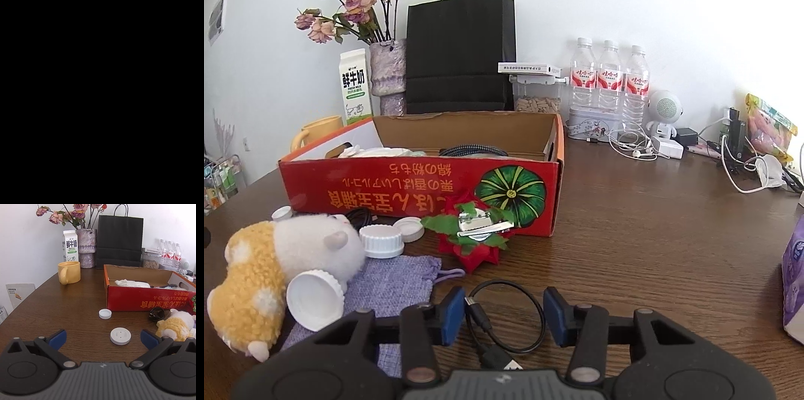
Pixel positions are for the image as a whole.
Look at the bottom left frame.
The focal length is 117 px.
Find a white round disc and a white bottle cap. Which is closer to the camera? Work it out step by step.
White round disc: at (120, 336), depth ~ 21.2 cm
White bottle cap: at (105, 314), depth ~ 27.2 cm
Compare the depths: 21.2 < 27.2
Closer: white round disc
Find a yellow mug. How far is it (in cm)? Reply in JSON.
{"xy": [69, 272], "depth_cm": 42.6}
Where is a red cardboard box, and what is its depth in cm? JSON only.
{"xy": [151, 298], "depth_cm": 27.6}
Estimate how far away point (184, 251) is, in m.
0.64
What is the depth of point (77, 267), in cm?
44.2
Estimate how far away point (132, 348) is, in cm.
19.8
